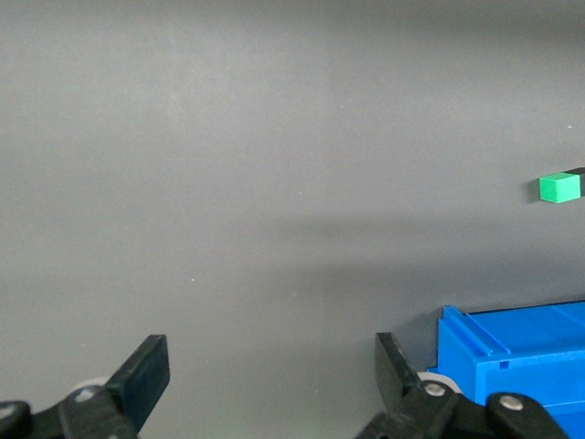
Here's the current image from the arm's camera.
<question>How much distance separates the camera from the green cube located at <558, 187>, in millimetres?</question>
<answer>About 511 millimetres</answer>
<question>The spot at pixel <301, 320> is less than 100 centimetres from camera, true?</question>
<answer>Yes</answer>
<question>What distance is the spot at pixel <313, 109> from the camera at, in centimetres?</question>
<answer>About 49.9 centimetres</answer>
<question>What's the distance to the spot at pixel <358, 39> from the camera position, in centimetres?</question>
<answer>About 48.1 centimetres</answer>
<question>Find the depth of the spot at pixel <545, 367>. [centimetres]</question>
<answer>About 61.7 centimetres</answer>
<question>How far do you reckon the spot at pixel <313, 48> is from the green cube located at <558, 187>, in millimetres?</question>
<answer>About 404 millimetres</answer>
